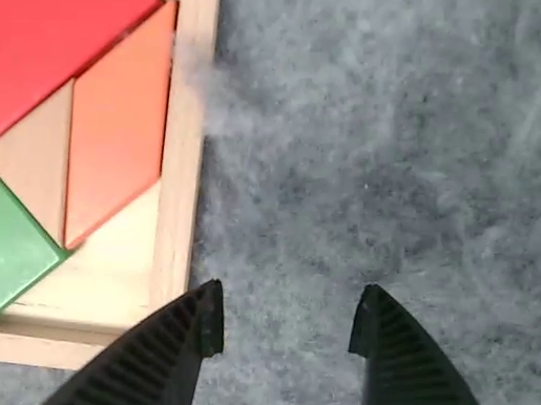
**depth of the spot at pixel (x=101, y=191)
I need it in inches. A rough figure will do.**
6 inches.

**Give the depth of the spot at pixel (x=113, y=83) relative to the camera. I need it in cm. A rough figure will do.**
14 centimetres.

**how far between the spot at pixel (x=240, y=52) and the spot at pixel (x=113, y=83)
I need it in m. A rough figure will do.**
0.04 metres.

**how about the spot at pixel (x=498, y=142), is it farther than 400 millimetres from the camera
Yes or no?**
No.

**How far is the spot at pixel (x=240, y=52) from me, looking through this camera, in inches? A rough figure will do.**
6 inches.

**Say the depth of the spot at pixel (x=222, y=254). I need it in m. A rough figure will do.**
0.15 metres.

